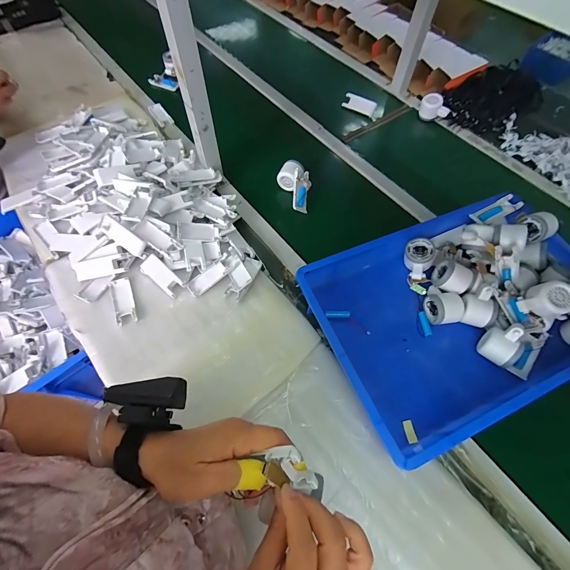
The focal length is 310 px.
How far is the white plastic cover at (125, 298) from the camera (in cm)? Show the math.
Edges: (113, 280), (121, 325)
Actual size: about 9.2 cm
Size in pixels = sqrt((121 - 113)^2 + (325 - 280)^2) = 46 px
Depth = focal length * actual size / size in pixels = 310 * 9.2 / 46 = 62.0 cm
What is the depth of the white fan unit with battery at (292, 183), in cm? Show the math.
Edges: (280, 169), (307, 212)
Actual size: about 12.6 cm
Size in pixels = sqrt((307 - 280)^2 + (212 - 169)^2) = 51 px
Depth = focal length * actual size / size in pixels = 310 * 12.6 / 51 = 76.6 cm
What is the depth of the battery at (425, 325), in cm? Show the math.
Edges: (421, 311), (428, 336)
Actual size: about 5.1 cm
Size in pixels = sqrt((428 - 421)^2 + (336 - 311)^2) = 26 px
Depth = focal length * actual size / size in pixels = 310 * 5.1 / 26 = 60.8 cm
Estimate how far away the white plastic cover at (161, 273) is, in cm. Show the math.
Edges: (139, 265), (175, 296)
Actual size: about 9.6 cm
Size in pixels = sqrt((175 - 139)^2 + (296 - 265)^2) = 48 px
Depth = focal length * actual size / size in pixels = 310 * 9.6 / 48 = 62.0 cm
